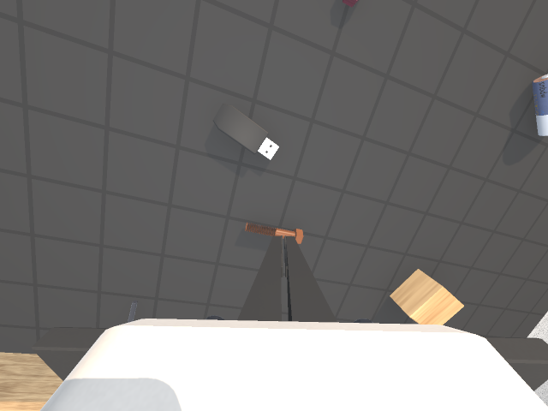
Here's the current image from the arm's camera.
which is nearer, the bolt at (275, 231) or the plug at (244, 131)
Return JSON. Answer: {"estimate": "plug"}
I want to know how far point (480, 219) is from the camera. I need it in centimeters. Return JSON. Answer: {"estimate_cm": 20}
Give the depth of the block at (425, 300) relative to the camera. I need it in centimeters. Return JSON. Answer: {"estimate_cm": 19}
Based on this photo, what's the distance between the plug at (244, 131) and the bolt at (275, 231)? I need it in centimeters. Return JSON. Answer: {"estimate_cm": 8}
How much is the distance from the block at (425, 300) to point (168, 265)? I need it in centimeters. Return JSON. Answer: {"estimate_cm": 25}
